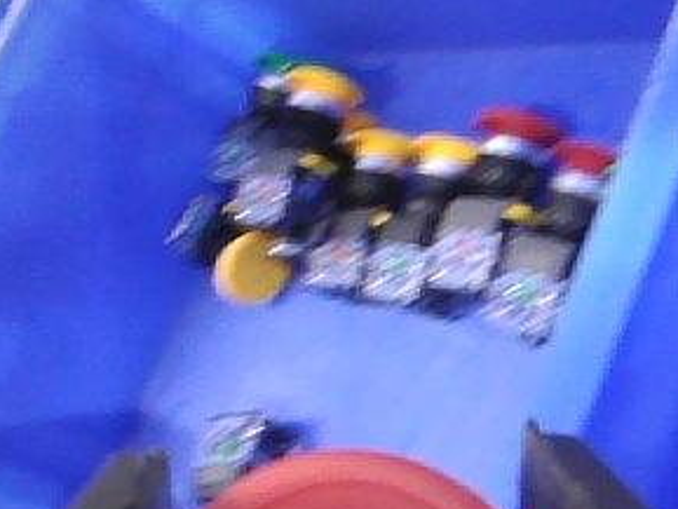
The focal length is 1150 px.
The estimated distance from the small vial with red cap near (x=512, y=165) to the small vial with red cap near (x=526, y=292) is 6.0 cm.
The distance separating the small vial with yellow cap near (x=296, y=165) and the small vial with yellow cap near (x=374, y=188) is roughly 3.7 cm.
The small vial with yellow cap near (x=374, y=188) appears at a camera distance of 53.1 cm.
